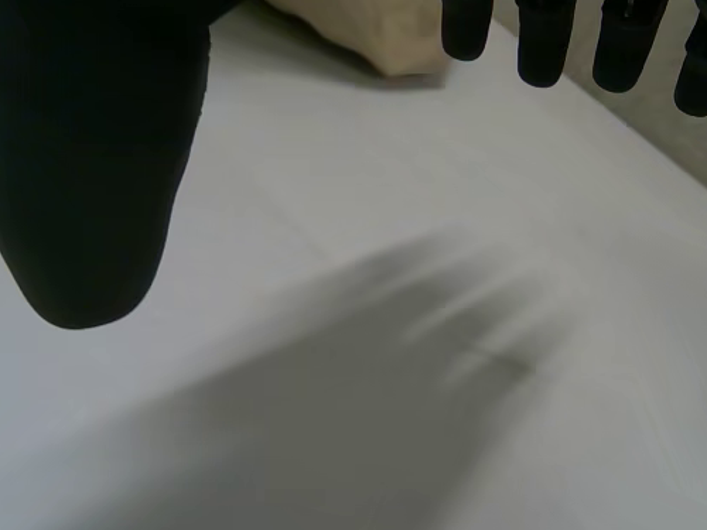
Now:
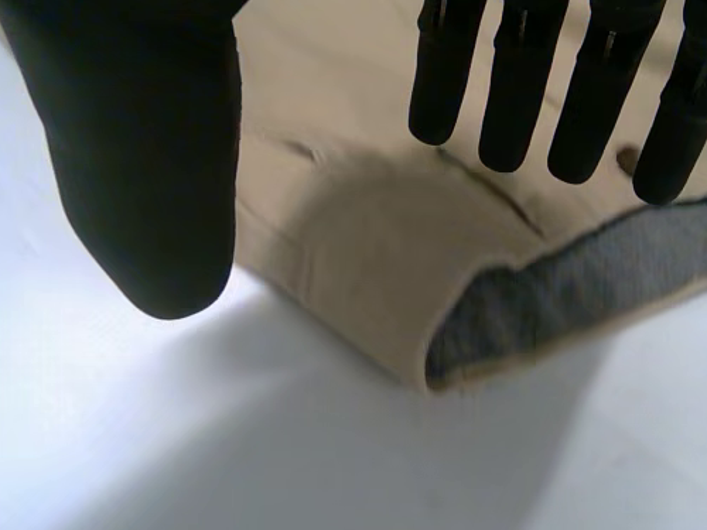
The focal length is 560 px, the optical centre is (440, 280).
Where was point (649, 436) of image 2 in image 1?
out of view
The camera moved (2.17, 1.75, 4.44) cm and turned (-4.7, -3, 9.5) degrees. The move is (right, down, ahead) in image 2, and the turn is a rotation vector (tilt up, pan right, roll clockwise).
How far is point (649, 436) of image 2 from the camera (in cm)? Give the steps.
Same point in image 1: out of view, so can't triangulate
Depth ≈ 16.1 cm
